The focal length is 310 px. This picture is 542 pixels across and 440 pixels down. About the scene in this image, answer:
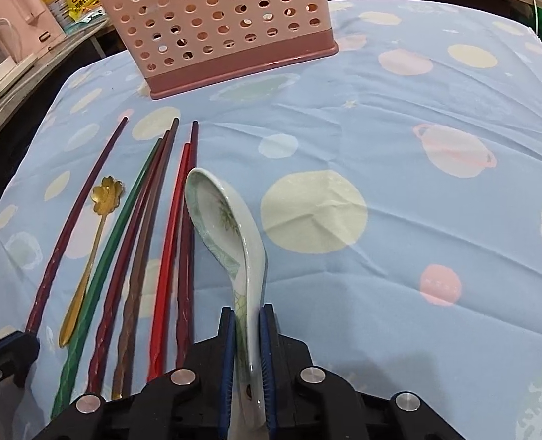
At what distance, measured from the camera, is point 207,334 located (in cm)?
12.7

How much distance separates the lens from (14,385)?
0.12m

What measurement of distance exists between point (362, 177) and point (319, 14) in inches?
6.51

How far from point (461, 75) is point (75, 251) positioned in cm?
32.2

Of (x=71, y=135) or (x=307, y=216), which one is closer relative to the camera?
(x=307, y=216)

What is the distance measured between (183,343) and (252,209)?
0.08 meters

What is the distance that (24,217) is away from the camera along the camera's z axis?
0.22 metres

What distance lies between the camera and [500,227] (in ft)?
0.40

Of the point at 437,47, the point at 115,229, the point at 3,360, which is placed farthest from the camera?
the point at 437,47

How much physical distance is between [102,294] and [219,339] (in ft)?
0.32

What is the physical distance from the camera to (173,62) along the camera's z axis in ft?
0.80

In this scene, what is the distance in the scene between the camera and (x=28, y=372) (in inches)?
5.03

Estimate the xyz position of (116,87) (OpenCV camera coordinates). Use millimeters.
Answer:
(-189, -170, 326)

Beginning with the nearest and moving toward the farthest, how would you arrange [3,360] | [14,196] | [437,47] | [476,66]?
[3,360], [476,66], [437,47], [14,196]

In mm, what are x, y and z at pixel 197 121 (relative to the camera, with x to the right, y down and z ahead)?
(-55, -77, 224)

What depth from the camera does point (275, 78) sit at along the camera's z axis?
0.24 metres

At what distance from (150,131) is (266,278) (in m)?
0.17

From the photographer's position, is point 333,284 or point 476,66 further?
point 476,66

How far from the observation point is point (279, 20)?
219mm

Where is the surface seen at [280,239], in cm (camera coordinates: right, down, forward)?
(0.4, 0.9, 14.7)

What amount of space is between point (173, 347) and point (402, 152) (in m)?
0.16

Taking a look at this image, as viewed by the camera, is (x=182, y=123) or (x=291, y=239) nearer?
(x=291, y=239)

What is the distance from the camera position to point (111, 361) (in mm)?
126
